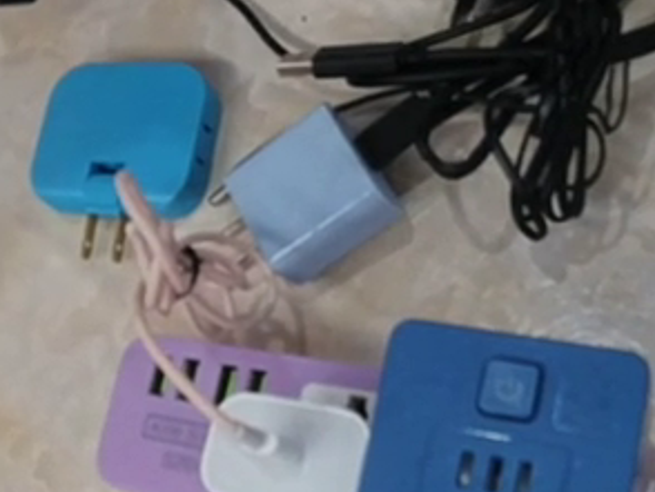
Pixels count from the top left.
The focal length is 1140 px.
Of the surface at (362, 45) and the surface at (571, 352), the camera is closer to the surface at (571, 352).
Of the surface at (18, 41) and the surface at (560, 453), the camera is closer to the surface at (560, 453).
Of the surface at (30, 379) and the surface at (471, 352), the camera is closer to the surface at (471, 352).
